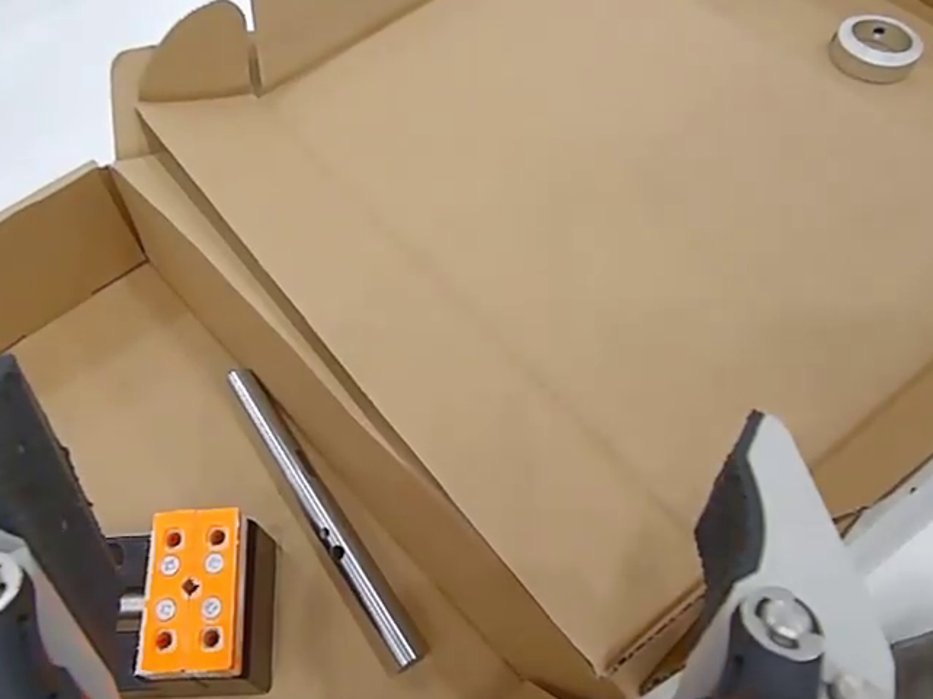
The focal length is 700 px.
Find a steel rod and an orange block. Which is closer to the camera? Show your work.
Steel rod: at (320, 525), depth ≈ 28.6 cm
Orange block: at (189, 602), depth ≈ 23.5 cm
Comparison: 23.5 < 28.6
Answer: orange block
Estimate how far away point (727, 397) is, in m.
0.251
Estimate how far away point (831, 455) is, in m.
0.234
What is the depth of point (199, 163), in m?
0.311
